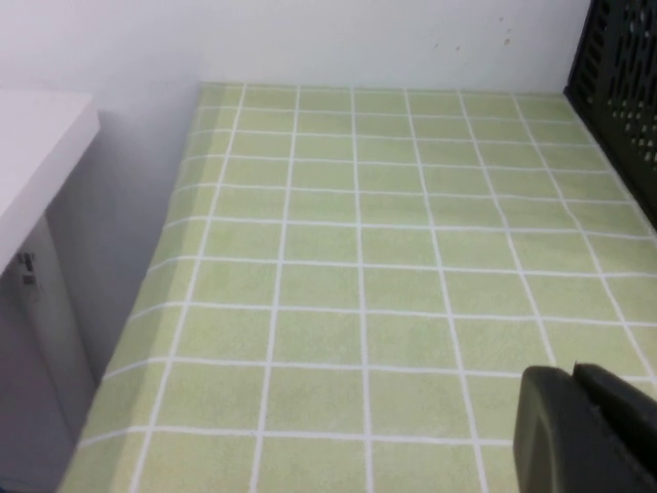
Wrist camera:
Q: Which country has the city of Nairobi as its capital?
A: Kenya
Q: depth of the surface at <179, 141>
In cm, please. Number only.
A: 59.5
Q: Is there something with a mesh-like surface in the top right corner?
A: Yes, there is.
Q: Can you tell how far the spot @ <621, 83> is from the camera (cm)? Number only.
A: 47.6
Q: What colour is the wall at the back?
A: The wall at the back is white.
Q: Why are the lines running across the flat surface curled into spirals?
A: They aren't spirals; the lines cross each other to form a grid.
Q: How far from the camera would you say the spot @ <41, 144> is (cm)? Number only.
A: 47.7
